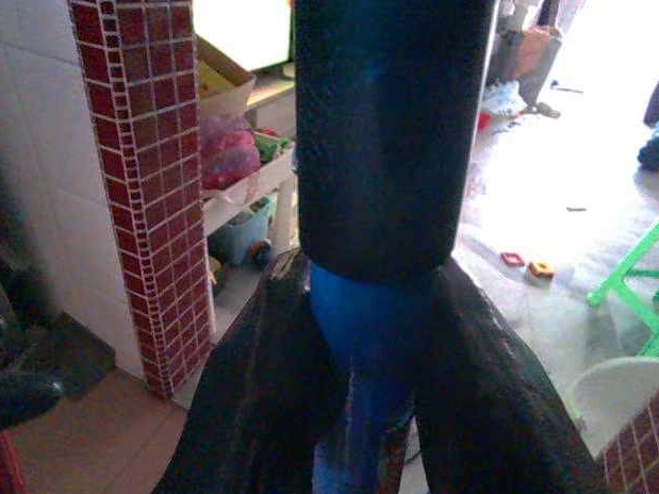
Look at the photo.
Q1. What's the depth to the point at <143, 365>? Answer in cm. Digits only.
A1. 92

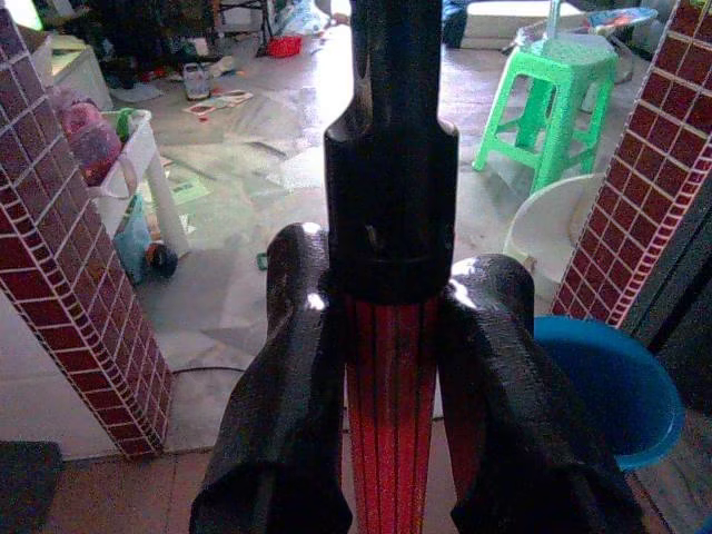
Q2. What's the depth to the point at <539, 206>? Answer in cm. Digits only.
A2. 117

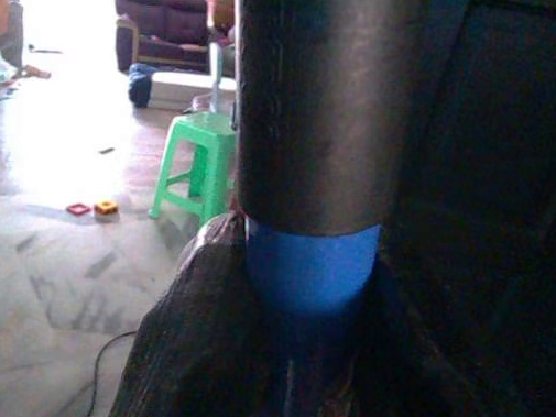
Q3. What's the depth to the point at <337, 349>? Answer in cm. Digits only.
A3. 7

